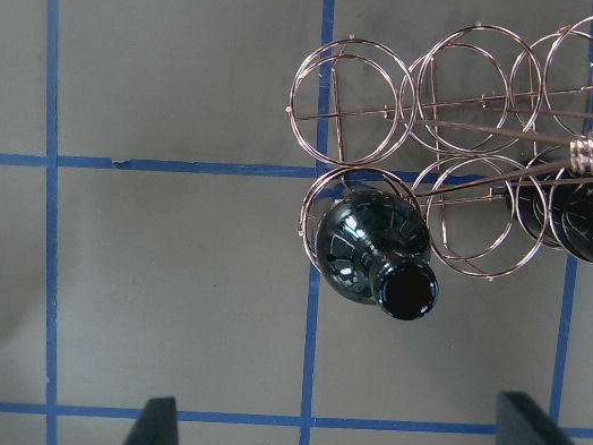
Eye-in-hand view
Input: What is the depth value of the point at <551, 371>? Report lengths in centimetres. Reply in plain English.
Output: From the viewpoint of this photo, the point at <551, 371> is 50 cm away.
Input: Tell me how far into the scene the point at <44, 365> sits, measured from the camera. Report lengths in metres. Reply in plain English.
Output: The estimated depth of the point at <44, 365> from the camera is 0.50 m.
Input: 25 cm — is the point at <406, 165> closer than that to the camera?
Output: no
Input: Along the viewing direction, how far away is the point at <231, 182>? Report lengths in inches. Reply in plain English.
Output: The camera is separated from the point at <231, 182> by 19 in.
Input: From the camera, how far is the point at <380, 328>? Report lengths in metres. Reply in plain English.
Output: Looking through the camera, the point at <380, 328> is about 0.50 m away.
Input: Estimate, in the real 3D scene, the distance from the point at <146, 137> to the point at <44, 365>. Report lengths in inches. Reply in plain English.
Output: Measured point to point, the point at <146, 137> and the point at <44, 365> are 9 in apart.
